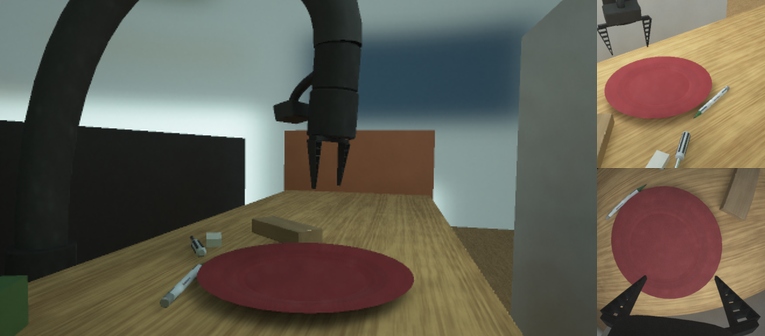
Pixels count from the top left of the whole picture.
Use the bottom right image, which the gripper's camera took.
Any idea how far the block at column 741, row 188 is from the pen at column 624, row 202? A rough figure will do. Straight line: 253 mm.
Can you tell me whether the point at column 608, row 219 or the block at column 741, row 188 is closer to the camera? Should be the block at column 741, row 188.
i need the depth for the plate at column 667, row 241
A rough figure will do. That's 208 mm.
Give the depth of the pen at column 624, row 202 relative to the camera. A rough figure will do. Its depth is about 184 mm.
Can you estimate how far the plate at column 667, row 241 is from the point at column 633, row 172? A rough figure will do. roughly 195 mm
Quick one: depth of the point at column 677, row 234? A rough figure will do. That's 201 mm.
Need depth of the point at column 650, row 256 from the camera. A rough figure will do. Close to 222 mm.
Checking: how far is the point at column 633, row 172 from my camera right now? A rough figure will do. 169 mm from the camera.
